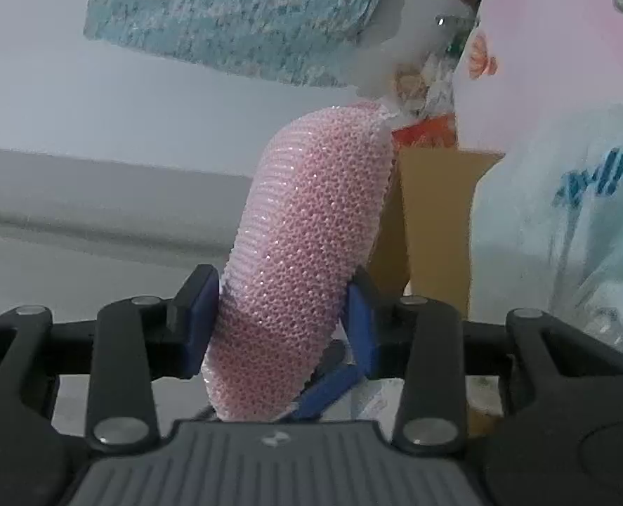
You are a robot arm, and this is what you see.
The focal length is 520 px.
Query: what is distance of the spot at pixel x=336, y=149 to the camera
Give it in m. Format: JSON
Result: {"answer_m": 0.128}
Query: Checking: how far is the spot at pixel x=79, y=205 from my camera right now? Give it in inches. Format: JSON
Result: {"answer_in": 68.9}
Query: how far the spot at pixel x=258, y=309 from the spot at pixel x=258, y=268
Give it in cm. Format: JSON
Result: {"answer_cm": 1.0}
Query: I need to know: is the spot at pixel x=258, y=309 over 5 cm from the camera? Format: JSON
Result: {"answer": true}
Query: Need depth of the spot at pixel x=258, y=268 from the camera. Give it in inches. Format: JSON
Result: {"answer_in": 4.9}
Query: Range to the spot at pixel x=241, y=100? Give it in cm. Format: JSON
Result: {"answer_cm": 191.8}
